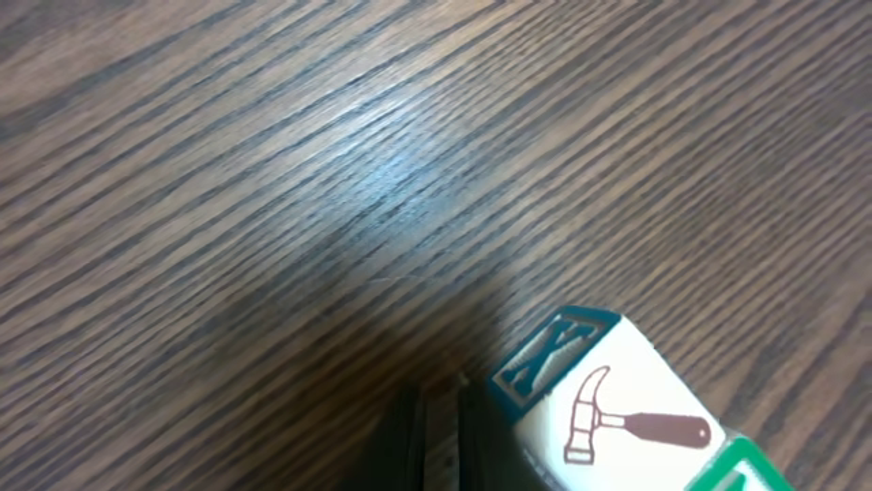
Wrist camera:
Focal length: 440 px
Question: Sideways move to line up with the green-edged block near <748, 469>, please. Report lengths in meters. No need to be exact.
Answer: right by 0.06

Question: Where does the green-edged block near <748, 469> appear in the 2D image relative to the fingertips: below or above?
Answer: below

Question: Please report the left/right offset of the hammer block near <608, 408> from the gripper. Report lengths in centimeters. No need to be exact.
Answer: right by 3

